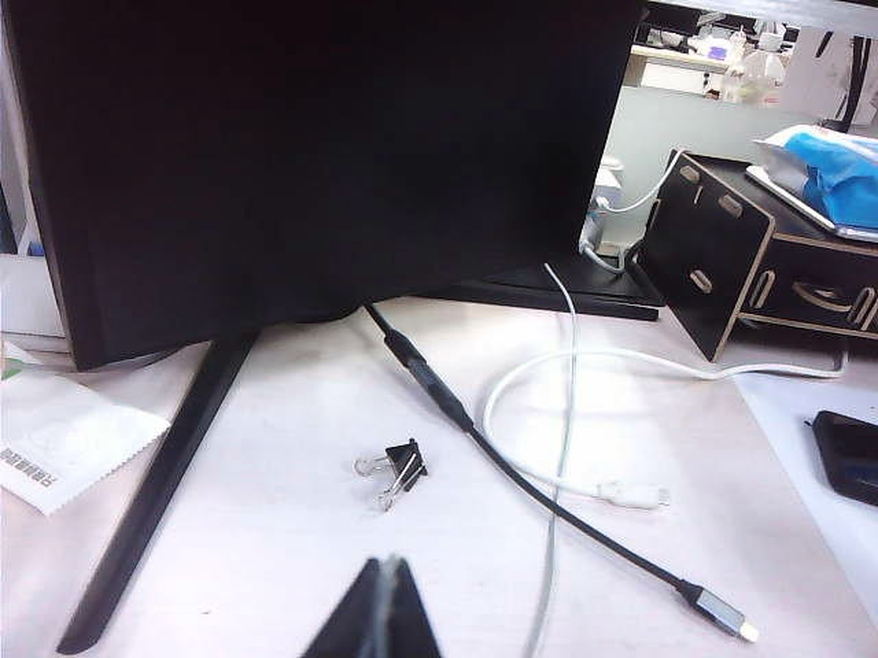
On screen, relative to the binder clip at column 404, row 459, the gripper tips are lower.
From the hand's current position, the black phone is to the right.
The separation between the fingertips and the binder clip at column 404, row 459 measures 224 millimetres.
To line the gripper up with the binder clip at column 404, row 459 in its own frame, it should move 16 millimetres to the left and 132 millimetres down.
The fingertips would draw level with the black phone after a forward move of 261 millimetres.
